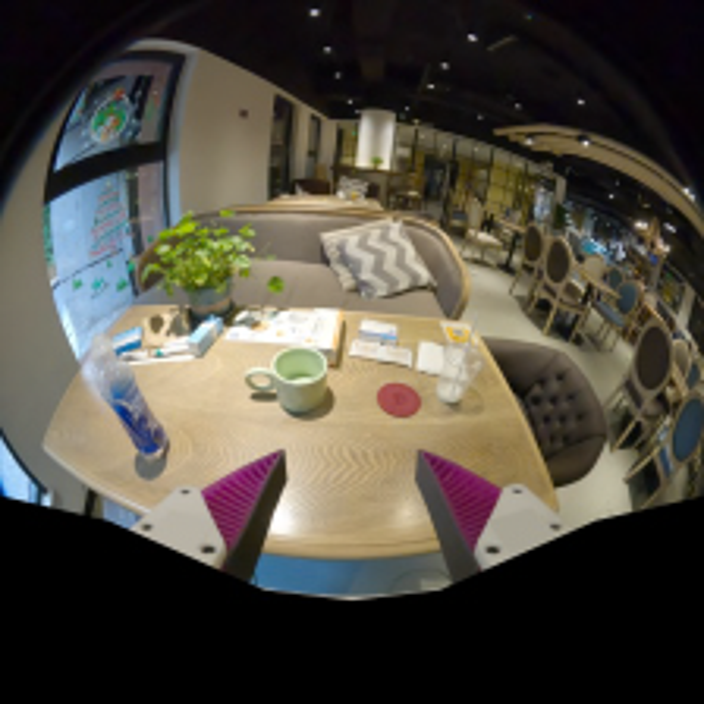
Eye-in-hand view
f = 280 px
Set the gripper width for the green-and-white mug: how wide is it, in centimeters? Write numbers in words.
eleven centimetres

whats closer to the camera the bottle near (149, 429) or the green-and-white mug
the bottle

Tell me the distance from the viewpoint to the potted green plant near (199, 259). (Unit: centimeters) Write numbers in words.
fifty-six centimetres

